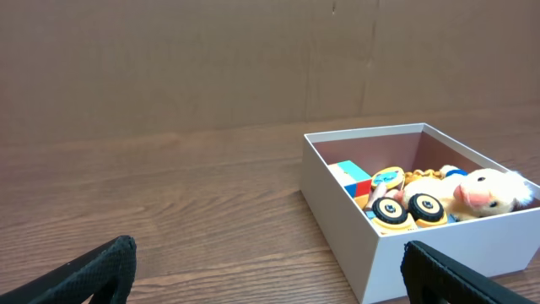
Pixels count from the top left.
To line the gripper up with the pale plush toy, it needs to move 21 centimeters to the right.
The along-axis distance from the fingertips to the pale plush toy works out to 15 centimeters.
